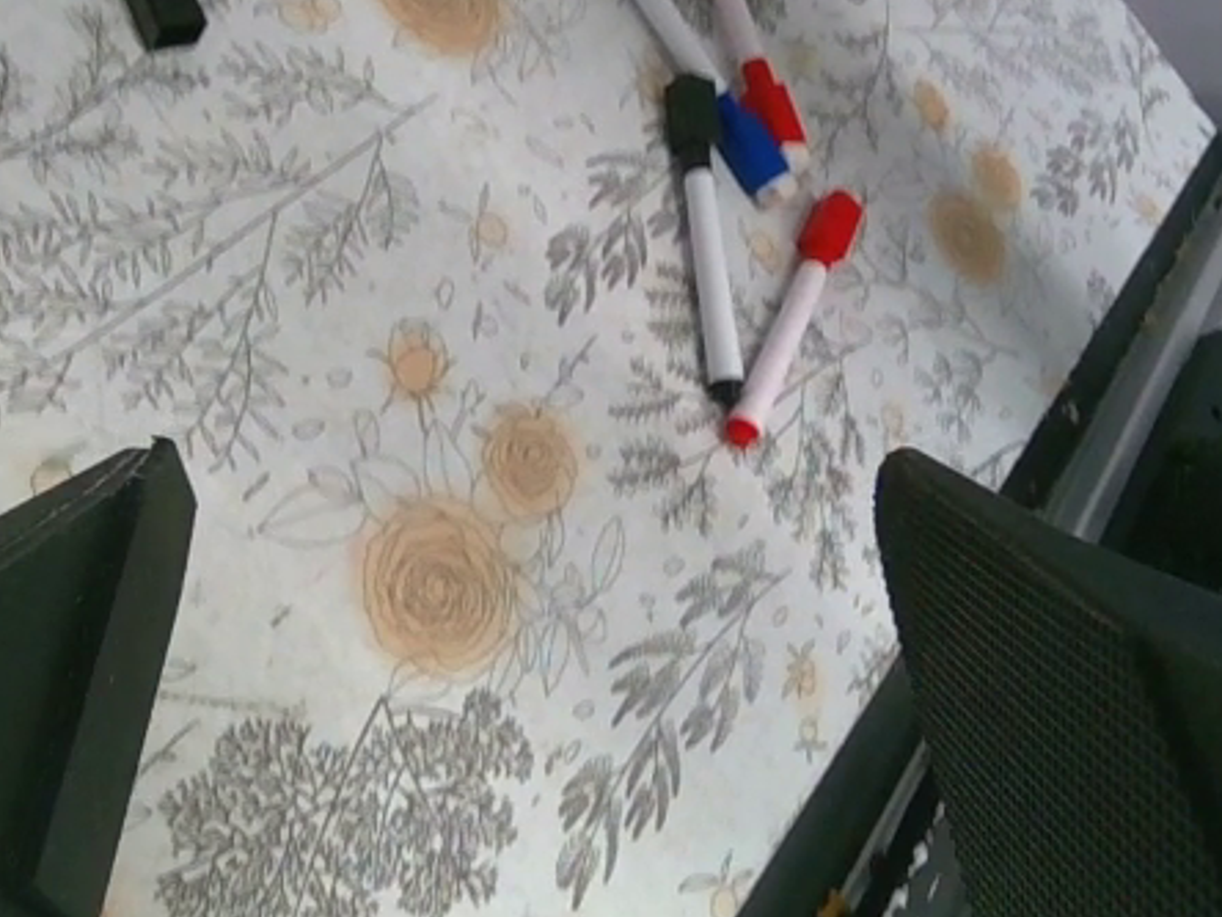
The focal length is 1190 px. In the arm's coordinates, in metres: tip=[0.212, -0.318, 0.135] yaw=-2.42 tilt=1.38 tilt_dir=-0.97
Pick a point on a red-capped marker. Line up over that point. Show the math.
Red-capped marker: pixel (832, 224)
Going straight down, the gripper lands at: (216, 639)
Gap right in the picture ≈ 0.178 m
Gap up in the picture ≈ 0.150 m
Picture right, in the arm's axes = (cos(yaw), sin(yaw)) = (cos(-2.42), sin(-2.42)) = (-0.751, -0.661)
Picture up, in the arm's axes = (-sin(yaw), cos(yaw)) = (0.661, -0.751)
Move = gap right × picture right + gap up × picture up = 0.178 × (-0.751, -0.661) + 0.150 × (0.661, -0.751) = (-0.035, -0.230) m
Target = tip + move = (0.212, -0.318) + (-0.035, -0.230) = (0.177, -0.548) m
Distance to move = √((-0.035)² + (-0.230)²) = 0.233 m
Lined up before the move (within 0.02 m)? 0.233 ≥ 0.02, so no
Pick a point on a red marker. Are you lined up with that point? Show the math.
Red marker: pixel (766, 100)
Going straight down, the gripper lands at: (216, 639)
Gap right in the picture ≈ 0.154 m
Gap up in the picture ≈ 0.189 m
Picture right, in the arm's axes = (cos(yaw), sin(yaw)) = (cos(-2.42), sin(-2.42)) = (-0.751, -0.661)
Picture up, in the arm's axes = (-sin(yaw), cos(yaw)) = (0.661, -0.751)
Move = gap right × picture right + gap up × picture up = 0.154 × (-0.751, -0.661) + 0.189 × (0.661, -0.751) = (0.009, -0.244) m
Target = tip + move = (0.212, -0.318) + (0.009, -0.244) = (0.221, -0.562) m
Distance to move = √(0.009² + (-0.244)²) = 0.244 m
Lined up (within 0.02 m)? 0.244 ≥ 0.02, so no
